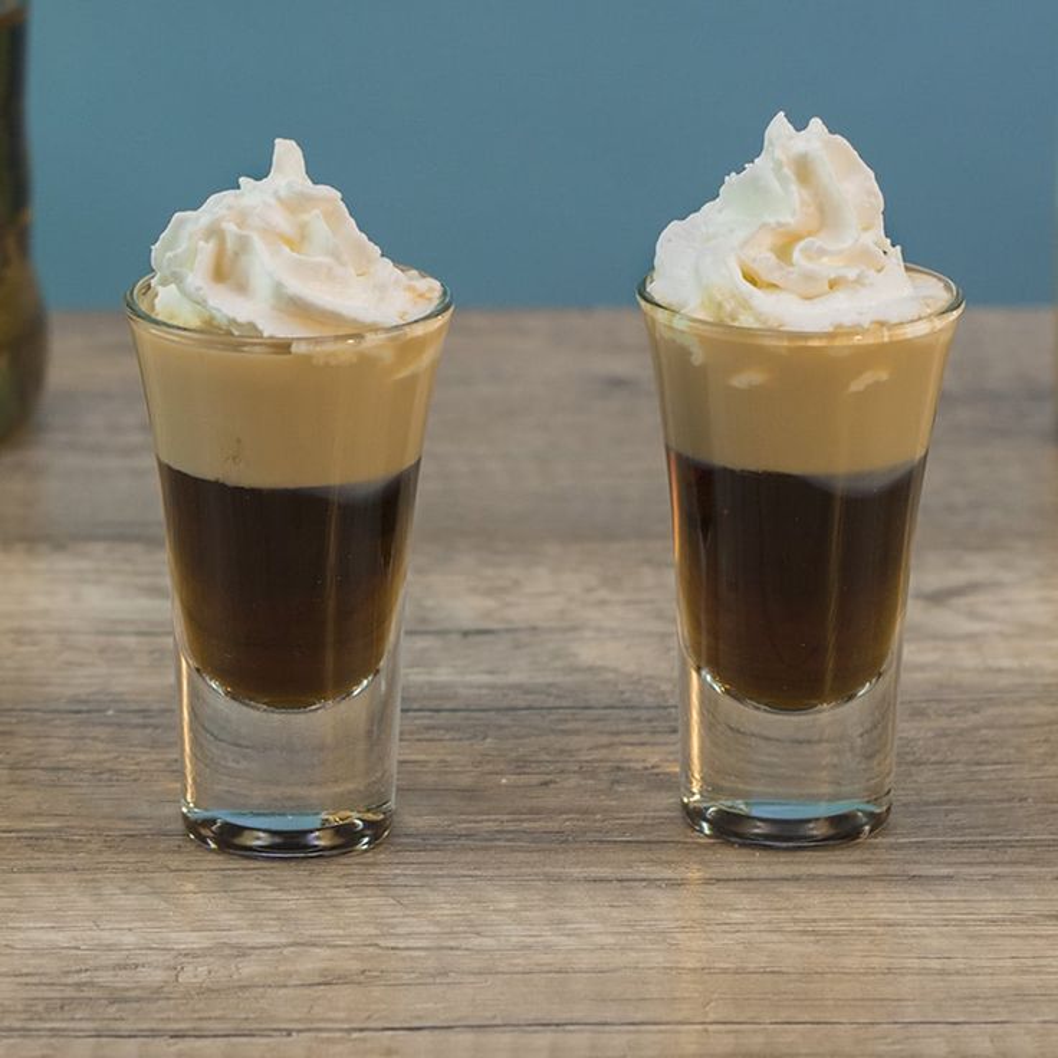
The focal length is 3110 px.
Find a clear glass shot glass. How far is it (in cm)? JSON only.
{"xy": [289, 569], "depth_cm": 46.9}
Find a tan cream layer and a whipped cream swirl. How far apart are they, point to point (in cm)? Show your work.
Tan cream layer: at (289, 404), depth ~ 45.4 cm
Whipped cream swirl: at (792, 243), depth ~ 47.4 cm
Offset in the image plane ~ 7.9 cm
Depth offset = 47.4 - 45.4 = 2.0 cm
Distance = sqrt(offset in the image plane**2 + depth offset**2) = sqrt(7.9**2 + 2.0**2) = 8.1 cm
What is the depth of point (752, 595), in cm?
47.8
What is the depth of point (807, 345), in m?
0.456
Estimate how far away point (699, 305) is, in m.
0.466
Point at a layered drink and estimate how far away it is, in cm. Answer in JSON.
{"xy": [789, 449], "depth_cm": 46.5}
